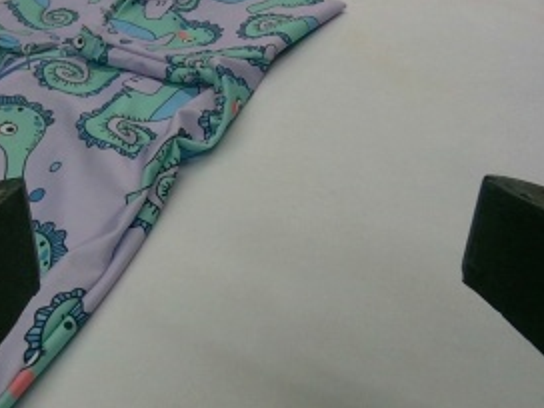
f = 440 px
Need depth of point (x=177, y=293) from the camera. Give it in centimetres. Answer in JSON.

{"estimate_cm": 15.4}

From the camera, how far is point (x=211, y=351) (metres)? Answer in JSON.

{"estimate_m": 0.139}

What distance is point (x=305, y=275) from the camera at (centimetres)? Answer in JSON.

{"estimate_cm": 15.9}

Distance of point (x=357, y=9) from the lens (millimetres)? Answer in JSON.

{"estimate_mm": 323}

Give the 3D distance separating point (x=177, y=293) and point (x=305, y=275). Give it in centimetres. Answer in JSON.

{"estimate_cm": 4.6}

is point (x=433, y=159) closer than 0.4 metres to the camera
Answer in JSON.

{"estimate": true}

